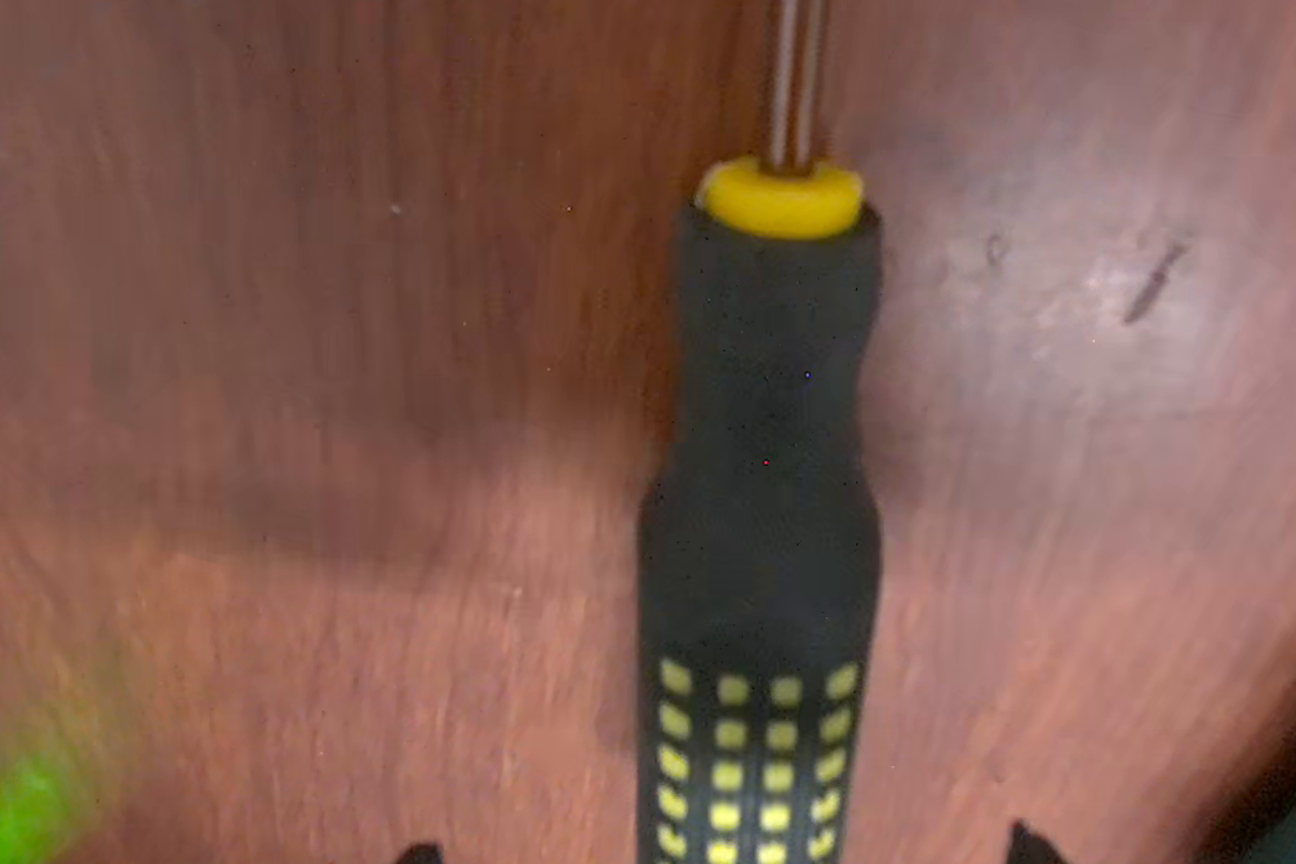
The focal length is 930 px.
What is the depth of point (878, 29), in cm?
8.4
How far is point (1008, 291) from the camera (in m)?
0.097
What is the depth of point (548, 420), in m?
0.104
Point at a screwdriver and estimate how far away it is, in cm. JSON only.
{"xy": [757, 553], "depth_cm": 8.8}
